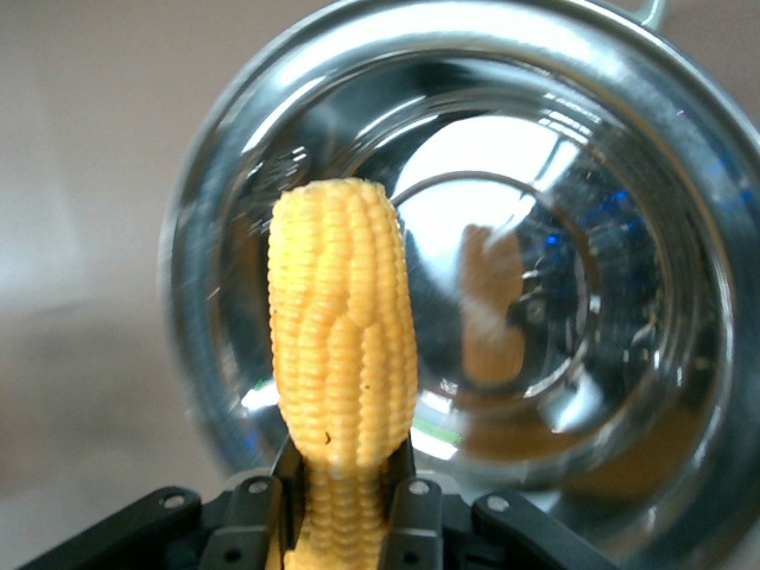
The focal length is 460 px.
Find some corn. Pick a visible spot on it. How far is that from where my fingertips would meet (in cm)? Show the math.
Where the fingertips would meet: pixel (352, 454), depth ≈ 16.4 cm
Corn: pixel (344, 347), depth ≈ 12.5 cm
Forward = object depth - fingertip depth = 12.5 - 16.4 = -3.9 cm
Right of the fingertips ≈ 0.0 cm
Down from the fingertips ≈ -4.3 cm
Total distance = sqrt(forward^2 + right^2 + down^2) = sqrt((-3.9)^2 + 0.0^2 + (-4.3)^2) = 5.8 cm
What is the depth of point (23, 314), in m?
0.522
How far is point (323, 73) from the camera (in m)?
0.179
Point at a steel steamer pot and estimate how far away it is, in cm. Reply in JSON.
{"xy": [568, 171], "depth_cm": 21.1}
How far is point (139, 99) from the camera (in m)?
0.393
